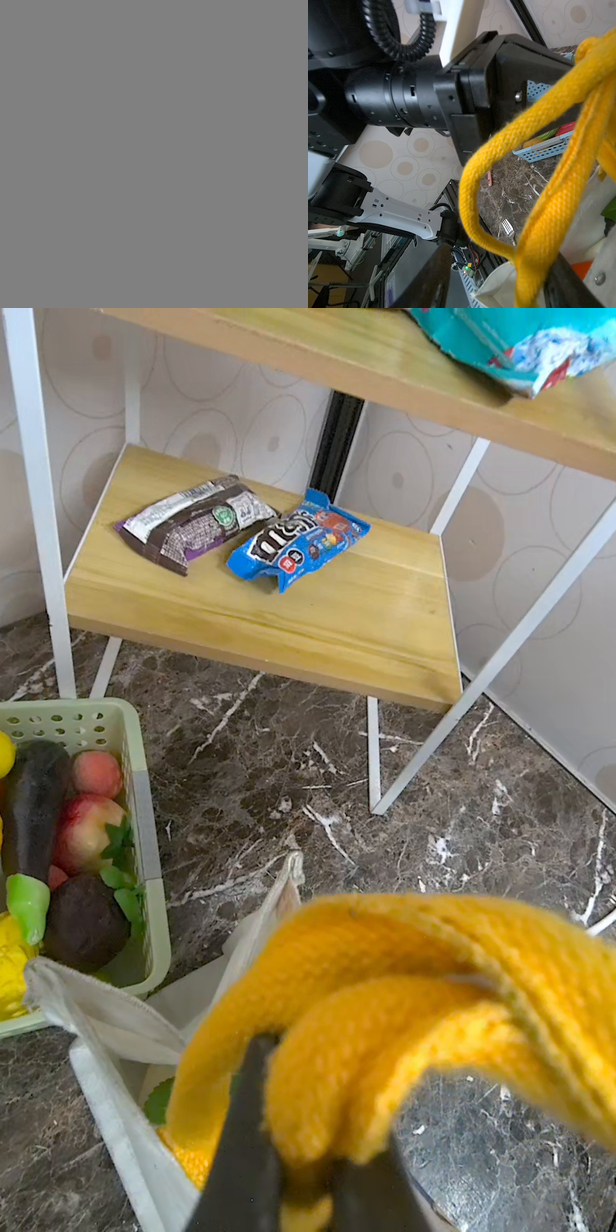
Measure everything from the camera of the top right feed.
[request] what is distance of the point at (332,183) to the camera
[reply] roughly 37.1 cm
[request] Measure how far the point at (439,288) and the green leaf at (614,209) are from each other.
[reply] roughly 29.0 cm
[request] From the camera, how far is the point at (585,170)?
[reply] roughly 6.0 cm
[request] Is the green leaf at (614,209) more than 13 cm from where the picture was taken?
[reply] yes
